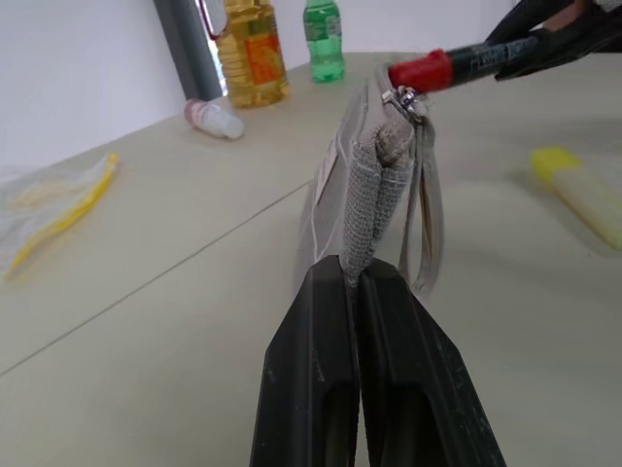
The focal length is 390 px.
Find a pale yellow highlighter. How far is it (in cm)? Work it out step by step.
Location: (584, 192)
Endpoints: (570, 208), (598, 179)
Apparent size = √((598 - 570)² + (208 - 179)²) = 40 px
Real size ≈ 2.8 cm
Distance from the camera = focal length × real size / apparent size = 390 × 2.8 / 40 = 27.3 cm
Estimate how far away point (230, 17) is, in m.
0.49
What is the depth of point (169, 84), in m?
0.79
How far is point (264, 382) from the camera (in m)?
0.06
